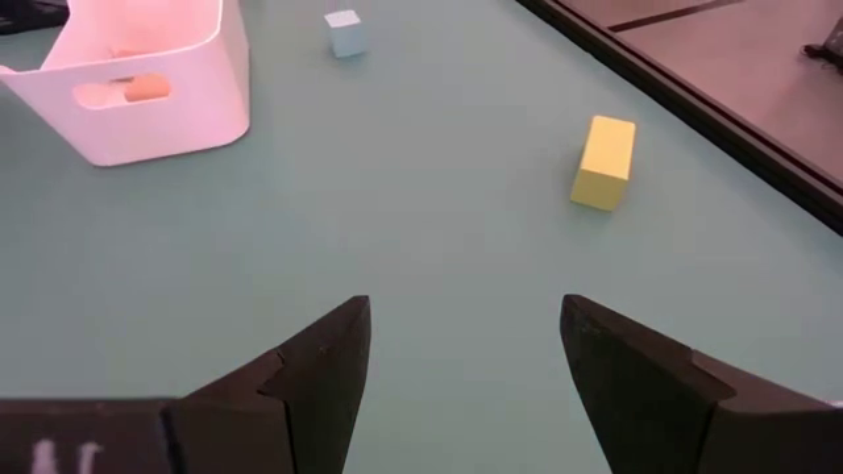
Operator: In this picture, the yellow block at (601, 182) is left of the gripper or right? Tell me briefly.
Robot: Looks like right.
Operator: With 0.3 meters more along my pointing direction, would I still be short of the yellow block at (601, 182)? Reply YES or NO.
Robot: NO
